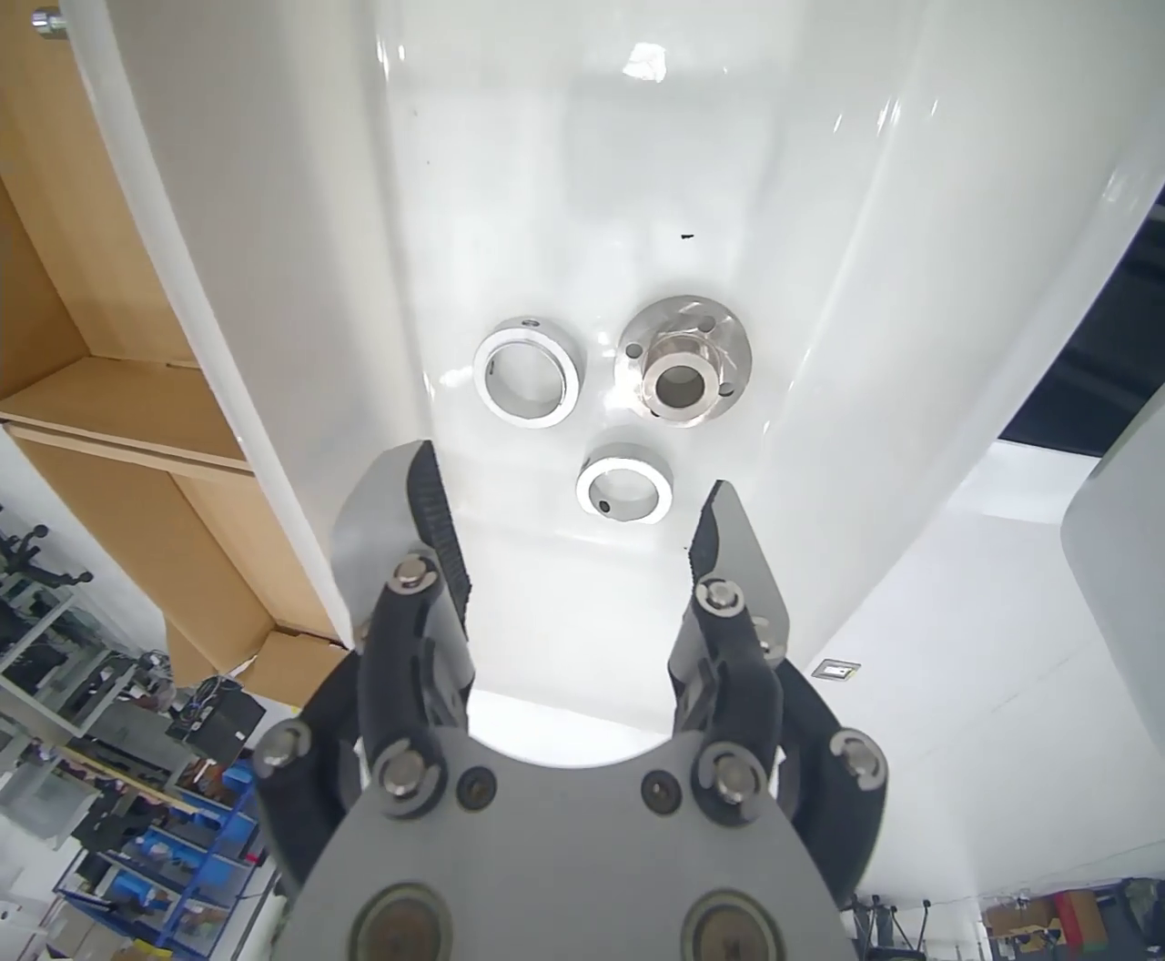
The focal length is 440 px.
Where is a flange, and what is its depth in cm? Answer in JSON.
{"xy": [685, 355], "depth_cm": 16.1}
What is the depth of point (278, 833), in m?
0.060
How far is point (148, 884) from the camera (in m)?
3.219
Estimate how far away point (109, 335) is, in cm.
24.5
